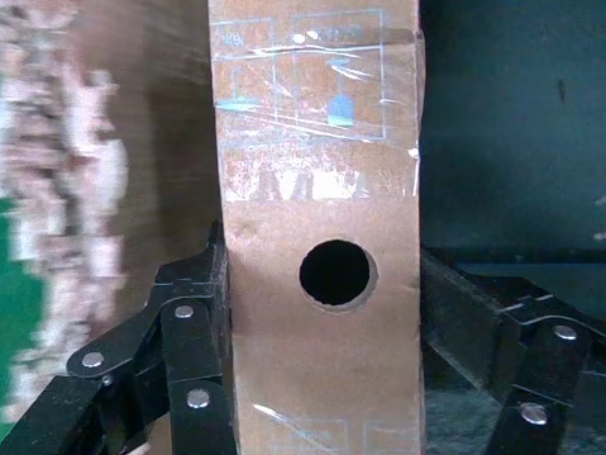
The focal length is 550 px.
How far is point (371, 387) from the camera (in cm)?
15.5
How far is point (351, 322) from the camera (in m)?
0.153
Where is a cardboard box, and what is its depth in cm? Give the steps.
Position in the image: (316, 48)
Edges: (223, 208), (416, 199)
Apparent size = √((416 - 223)² + (208 - 199)²) = 193 px
Actual size ≈ 5.2 cm
Distance from the camera = focal length · actual size / apparent size = 550 · 5.2 / 193 = 14.8 cm
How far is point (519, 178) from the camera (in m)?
0.277
